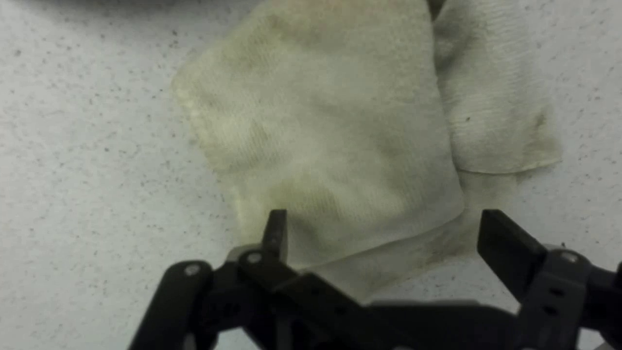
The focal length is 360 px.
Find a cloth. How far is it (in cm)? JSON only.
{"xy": [357, 100], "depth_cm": 14.1}
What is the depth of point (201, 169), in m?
0.188
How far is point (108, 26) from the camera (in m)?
0.158
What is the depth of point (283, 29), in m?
0.136
